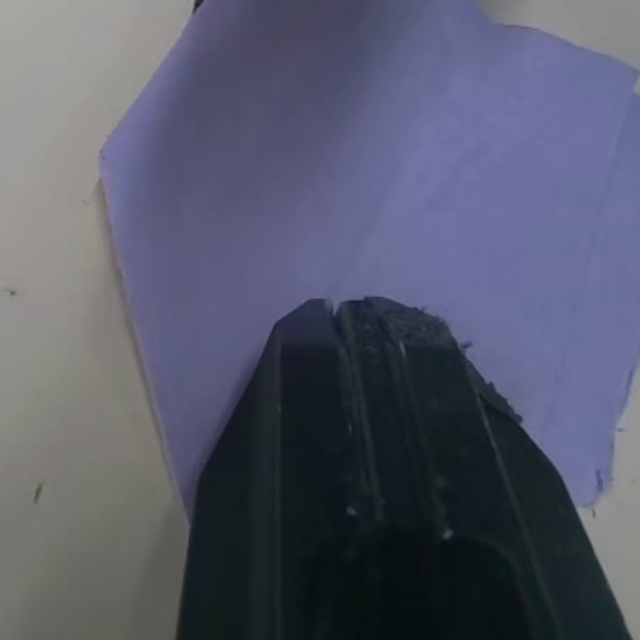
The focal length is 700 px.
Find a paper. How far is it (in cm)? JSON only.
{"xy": [340, 137], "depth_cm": 10.7}
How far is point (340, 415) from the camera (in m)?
0.07
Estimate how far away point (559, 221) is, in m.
0.12
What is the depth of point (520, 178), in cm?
11.7
